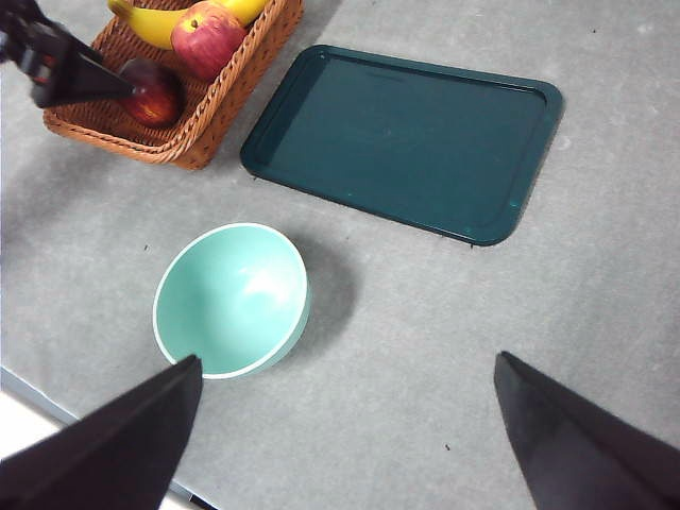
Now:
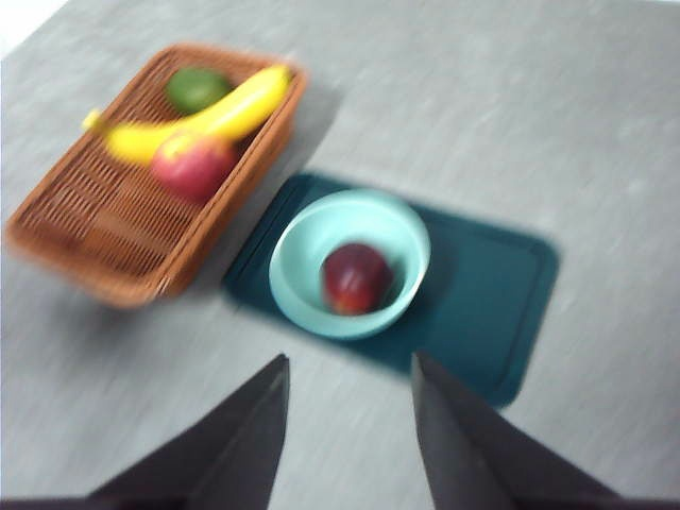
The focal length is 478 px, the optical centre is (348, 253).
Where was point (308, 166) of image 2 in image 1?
[319, 40]
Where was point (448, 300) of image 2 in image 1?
[454, 147]
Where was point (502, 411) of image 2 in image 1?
[502, 240]
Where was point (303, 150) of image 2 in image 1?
[314, 26]
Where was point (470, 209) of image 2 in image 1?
[477, 65]
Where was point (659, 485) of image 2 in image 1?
[652, 289]
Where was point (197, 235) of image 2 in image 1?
[214, 98]
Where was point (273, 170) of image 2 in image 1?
[286, 48]
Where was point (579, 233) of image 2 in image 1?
[586, 76]
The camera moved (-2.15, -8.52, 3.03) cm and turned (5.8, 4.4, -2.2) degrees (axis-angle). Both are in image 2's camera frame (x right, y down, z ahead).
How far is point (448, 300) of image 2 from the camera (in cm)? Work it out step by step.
Match in image 1: (454, 147)
Lens distortion: small
Without the rotation = (454, 147) rotated by (-5.8, -4.4, 2.2) degrees = (418, 201)
Disparity in y = 201 − 300 = -99 px
Pixels from centre = 201 − 253 = -52 px
Depth = (focal length × move down − pixels from centre × move ahead) ÷ disparity = (478 × (-8.52) − (-52) × 3.03) ÷ (-99) = (-4072.56 − (-157.56)) ÷ (-99) = -3915 ÷ (-99) = 39.5 cm
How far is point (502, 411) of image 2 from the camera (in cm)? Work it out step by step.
Match in image 1: (502, 240)
Lens distortion: small
Without the rotation = (502, 240) rotated by (-5.8, -4.4, 2.2) degrees = (462, 293)
Disparity in y = 293 − 411 = -118 px
Pixels from centre = 293 − 253 = 40 px
Depth = (focal length × move down − pixels from centre × move ahead) ÷ disparity = (478 × (-8.52) − 40 × 3.03) ÷ (-118) = (-4072.56 − 121.2) ÷ (-118) = -4193.76 ÷ (-118) = 35.5 cm
